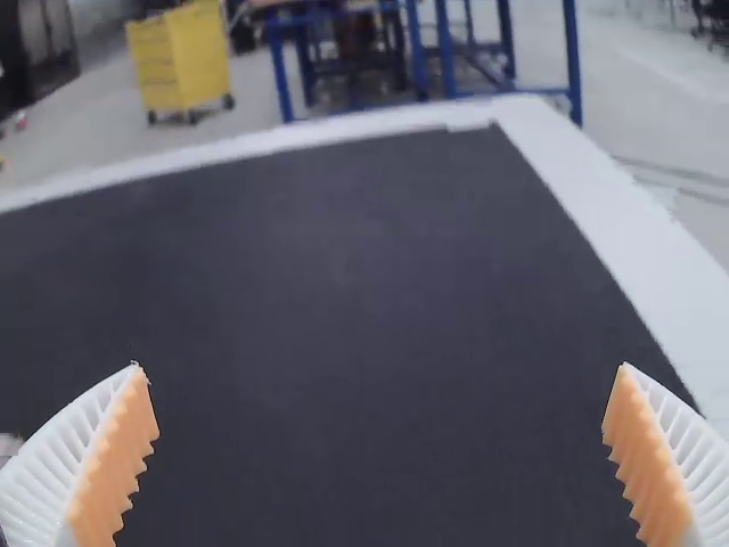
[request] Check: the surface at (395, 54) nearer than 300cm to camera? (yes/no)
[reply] no
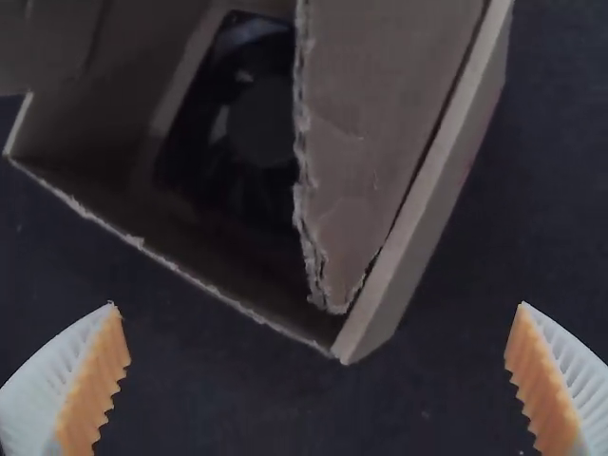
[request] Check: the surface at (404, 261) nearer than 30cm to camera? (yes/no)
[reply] yes
